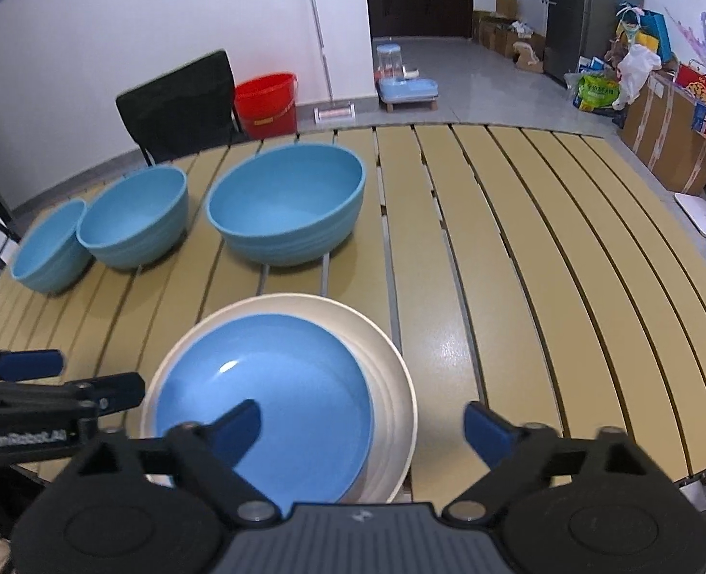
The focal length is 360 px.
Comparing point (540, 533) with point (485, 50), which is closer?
point (540, 533)

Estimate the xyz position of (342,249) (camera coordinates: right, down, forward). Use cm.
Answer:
(-1.0, -3.7, 34.9)

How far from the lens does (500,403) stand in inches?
9.13

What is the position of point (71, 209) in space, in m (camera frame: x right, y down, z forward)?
(-0.416, -0.126, 0.402)

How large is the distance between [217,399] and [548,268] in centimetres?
31.1

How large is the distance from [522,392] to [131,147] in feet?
7.567

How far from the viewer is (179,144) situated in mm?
970

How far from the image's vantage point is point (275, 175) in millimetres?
366

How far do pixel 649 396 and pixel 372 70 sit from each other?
5.831ft

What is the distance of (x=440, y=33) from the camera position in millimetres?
3103

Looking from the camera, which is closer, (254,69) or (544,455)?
(544,455)

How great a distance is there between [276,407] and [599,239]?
1.208 ft

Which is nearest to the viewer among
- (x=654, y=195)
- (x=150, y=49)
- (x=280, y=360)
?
(x=280, y=360)

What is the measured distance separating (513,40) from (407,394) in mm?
3529

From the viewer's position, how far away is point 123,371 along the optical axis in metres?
0.285

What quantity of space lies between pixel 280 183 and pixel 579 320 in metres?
0.324

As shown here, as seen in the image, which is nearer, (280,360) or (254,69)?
(280,360)

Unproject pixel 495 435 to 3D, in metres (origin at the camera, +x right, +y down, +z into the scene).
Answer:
(0.045, 0.046, 0.101)

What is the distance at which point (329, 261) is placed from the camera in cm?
34.1

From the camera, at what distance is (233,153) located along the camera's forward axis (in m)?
0.528

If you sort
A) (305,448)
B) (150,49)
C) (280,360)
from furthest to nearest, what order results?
(150,49) → (280,360) → (305,448)

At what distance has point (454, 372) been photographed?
25.3cm

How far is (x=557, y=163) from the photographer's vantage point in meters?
0.429
